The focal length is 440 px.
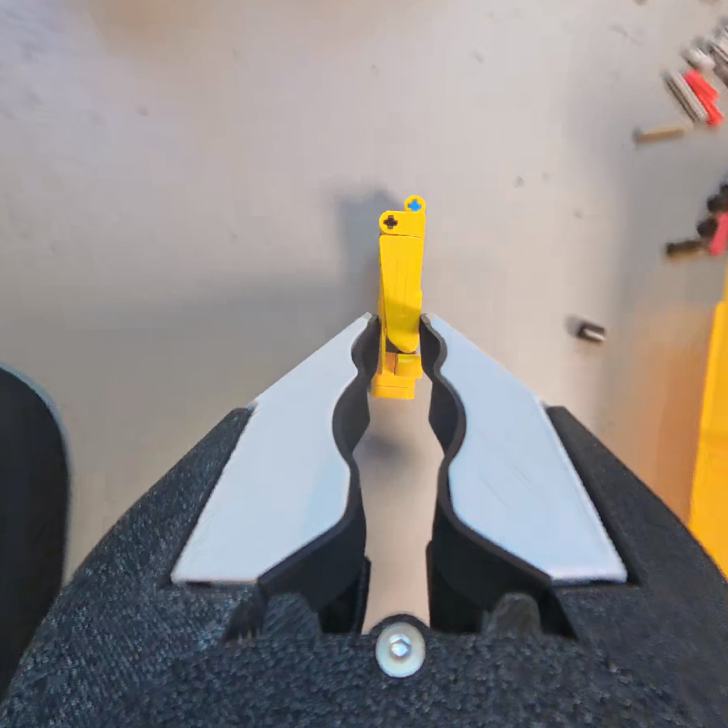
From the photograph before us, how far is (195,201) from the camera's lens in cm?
16.9

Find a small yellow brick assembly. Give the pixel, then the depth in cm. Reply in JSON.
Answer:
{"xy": [400, 286], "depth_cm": 14.8}

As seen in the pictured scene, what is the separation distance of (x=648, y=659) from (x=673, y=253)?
0.17m

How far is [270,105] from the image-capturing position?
0.17m

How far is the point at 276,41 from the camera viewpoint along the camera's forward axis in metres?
0.17

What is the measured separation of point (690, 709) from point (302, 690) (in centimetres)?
4.3

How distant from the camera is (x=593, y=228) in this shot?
0.17 meters

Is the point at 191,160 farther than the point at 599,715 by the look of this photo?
Yes

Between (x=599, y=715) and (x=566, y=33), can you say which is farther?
(x=566, y=33)

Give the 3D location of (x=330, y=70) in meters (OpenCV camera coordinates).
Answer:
(-0.011, -0.114, 0.174)

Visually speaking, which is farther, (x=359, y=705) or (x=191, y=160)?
(x=191, y=160)

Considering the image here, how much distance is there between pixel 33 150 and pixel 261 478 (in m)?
0.16

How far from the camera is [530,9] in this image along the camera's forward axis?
0.18m

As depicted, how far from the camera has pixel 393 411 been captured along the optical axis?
164mm

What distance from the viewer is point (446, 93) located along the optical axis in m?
0.17

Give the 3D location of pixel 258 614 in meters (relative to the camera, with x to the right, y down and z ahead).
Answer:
(-0.014, 0.035, 0.064)

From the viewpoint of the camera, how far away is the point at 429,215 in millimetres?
170

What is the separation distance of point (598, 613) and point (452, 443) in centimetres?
4.2
